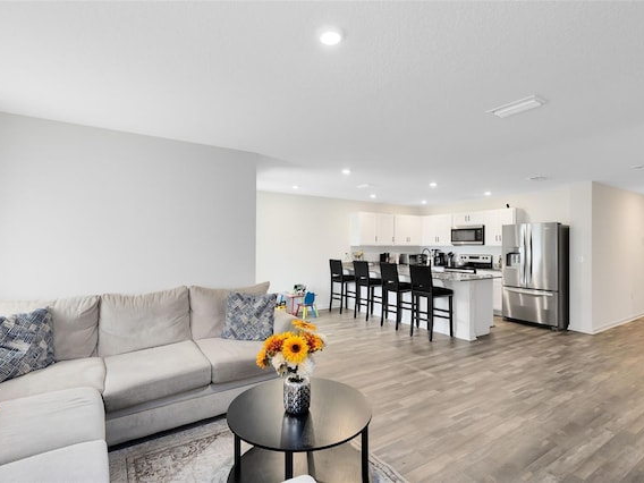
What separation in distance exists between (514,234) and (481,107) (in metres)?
4.14

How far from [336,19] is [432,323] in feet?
13.6

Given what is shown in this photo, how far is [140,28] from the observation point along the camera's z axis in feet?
5.47

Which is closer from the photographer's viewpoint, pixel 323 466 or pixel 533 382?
pixel 323 466

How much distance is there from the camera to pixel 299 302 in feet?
20.1

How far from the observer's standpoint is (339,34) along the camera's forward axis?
5.53 ft

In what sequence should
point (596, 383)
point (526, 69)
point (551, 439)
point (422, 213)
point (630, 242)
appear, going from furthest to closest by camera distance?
point (422, 213) → point (630, 242) → point (596, 383) → point (551, 439) → point (526, 69)

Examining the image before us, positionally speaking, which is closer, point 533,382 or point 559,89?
point 559,89

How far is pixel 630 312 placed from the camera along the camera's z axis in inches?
240

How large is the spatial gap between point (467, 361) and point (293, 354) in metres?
2.95

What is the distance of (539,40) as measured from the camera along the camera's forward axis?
1.71m

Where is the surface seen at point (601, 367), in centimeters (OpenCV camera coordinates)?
(313, 142, 377)

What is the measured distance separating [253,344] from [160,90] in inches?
84.3

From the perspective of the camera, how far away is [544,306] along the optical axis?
18.0ft

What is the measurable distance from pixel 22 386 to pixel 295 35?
266 cm

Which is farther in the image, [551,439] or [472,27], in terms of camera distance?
[551,439]

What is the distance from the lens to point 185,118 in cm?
284

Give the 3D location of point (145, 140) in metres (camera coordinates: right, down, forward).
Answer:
(-1.73, -0.99, 3.27)

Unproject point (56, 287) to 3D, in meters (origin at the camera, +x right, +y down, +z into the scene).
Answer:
(-2.29, 0.40, 2.87)

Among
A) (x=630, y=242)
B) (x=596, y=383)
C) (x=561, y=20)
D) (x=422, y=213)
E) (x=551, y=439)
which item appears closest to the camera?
(x=561, y=20)

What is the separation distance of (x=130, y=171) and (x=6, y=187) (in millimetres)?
916

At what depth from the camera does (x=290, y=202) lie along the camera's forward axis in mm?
6722

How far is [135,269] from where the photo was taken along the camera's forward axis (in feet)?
10.5
